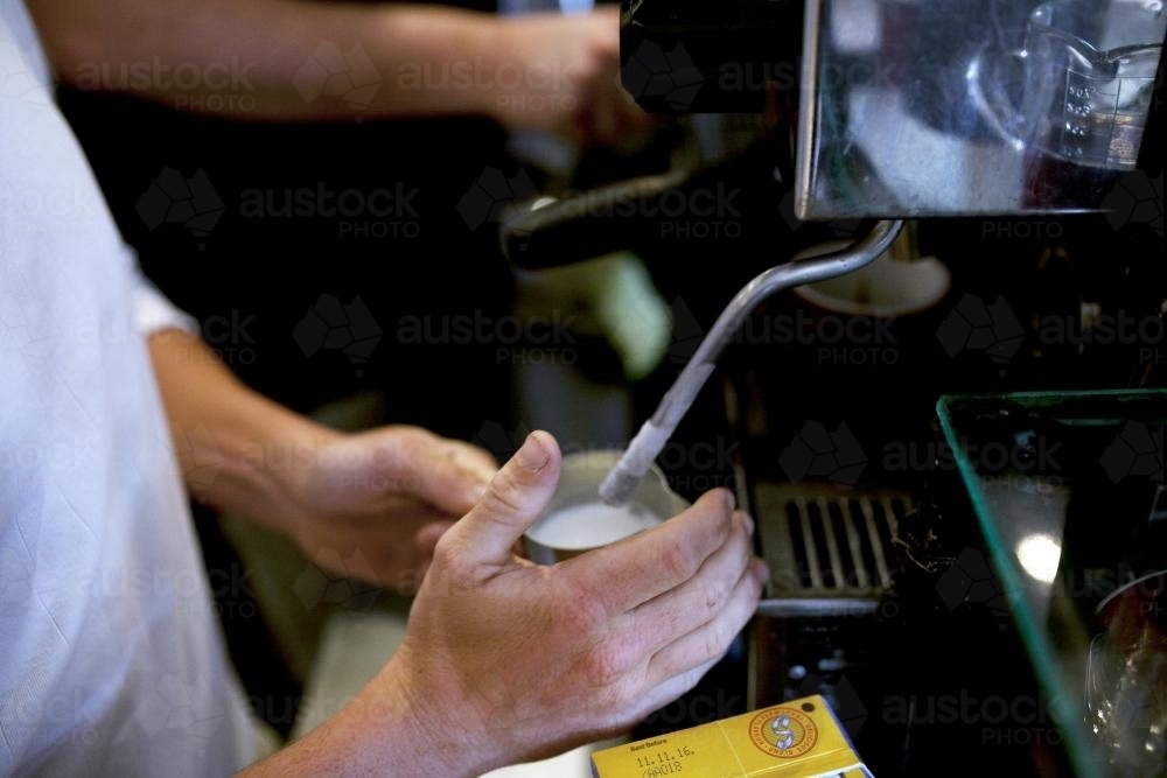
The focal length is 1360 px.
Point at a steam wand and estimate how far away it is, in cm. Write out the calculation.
Location: (719, 340)
Endpoints: (600, 484), (899, 221)
Size in pixels = sqrt((899 - 600)^2 + (484 - 221)^2) = 398 px
Physical size ≈ 21.0 cm
Distance = focal length * physical size / size in pixels = 1360 * 21.0 / 398 = 71.8 cm
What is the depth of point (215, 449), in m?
0.981
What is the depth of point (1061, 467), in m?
0.678
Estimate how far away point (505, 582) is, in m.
0.719
